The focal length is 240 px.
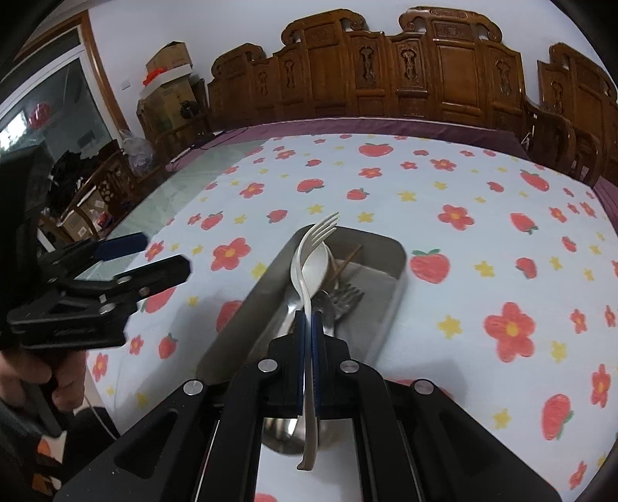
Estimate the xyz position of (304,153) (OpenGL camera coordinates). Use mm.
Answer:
(-8, 266, -551)

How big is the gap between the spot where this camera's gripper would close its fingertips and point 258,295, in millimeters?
109

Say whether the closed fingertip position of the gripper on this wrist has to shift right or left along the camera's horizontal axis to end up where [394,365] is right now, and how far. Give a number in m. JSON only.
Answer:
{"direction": "right", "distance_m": 0.077}

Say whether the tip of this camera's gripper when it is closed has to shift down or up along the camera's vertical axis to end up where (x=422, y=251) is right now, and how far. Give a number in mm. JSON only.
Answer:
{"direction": "up", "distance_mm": 47}

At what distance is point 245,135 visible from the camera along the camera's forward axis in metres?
1.278

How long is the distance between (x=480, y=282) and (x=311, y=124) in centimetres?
114.5

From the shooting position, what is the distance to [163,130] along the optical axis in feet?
4.709

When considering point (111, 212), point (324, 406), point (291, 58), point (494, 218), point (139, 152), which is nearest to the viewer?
point (324, 406)

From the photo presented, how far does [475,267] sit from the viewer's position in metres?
0.232

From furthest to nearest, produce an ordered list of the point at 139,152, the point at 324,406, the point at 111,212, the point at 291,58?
the point at 139,152 > the point at 291,58 > the point at 111,212 > the point at 324,406

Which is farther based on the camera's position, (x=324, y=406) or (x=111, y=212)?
(x=111, y=212)

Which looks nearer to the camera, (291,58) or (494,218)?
(494,218)

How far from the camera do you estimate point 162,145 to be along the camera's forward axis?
4.487 ft

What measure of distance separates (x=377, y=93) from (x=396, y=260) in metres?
1.149

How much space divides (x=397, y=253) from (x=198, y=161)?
2.815 feet

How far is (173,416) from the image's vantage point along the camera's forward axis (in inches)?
2.07

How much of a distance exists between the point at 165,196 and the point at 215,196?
0.890 feet

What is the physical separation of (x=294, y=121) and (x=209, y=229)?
43.58 inches

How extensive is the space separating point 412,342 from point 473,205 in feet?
0.818

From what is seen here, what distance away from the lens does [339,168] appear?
0.452 metres

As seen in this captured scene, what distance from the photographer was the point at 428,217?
305 millimetres

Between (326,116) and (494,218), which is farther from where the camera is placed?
(326,116)

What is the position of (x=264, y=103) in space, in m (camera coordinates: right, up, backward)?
(-0.288, 1.041, -1.311)

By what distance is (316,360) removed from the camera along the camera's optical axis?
0.086 meters

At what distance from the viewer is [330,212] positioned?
36.0cm

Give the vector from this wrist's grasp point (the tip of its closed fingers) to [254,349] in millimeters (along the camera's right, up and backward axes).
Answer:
(-57, -56, -102)

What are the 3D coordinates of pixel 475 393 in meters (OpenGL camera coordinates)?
(0.149, -0.118, -0.147)
